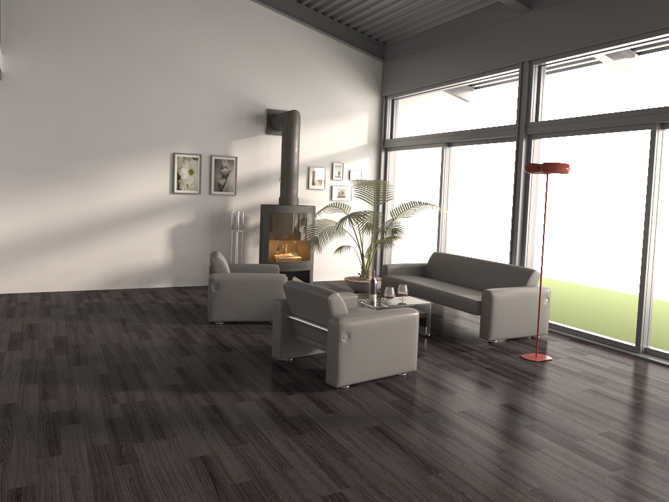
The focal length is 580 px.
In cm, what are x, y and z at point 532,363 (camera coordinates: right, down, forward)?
(177, 121, 516)

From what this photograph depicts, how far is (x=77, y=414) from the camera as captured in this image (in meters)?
3.64

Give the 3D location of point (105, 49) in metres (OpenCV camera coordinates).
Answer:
(-3.05, -2.39, 7.72)

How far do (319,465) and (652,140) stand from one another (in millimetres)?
4417

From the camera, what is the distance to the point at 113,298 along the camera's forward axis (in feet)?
24.2

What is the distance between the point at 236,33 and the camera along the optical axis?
849 centimetres

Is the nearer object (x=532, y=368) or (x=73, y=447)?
(x=73, y=447)

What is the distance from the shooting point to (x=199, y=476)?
2925 millimetres

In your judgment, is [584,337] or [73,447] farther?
[584,337]

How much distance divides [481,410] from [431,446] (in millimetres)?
742

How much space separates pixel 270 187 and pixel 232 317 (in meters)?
3.16

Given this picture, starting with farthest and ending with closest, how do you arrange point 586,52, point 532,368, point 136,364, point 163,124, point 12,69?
point 163,124 > point 12,69 > point 586,52 > point 532,368 > point 136,364

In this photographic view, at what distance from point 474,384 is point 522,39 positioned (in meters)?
4.30

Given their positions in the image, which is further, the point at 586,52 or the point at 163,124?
the point at 163,124

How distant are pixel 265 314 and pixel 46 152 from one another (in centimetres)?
375

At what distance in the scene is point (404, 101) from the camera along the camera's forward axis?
9.90 m

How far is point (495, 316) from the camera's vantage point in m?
5.78

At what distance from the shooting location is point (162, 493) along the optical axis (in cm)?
276

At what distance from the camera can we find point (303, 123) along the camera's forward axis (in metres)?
9.08

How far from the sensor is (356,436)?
3.47 m

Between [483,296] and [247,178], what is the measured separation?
169 inches

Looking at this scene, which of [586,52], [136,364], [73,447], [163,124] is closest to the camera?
[73,447]

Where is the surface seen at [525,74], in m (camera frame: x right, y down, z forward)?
(2.25, -1.81, 6.82)
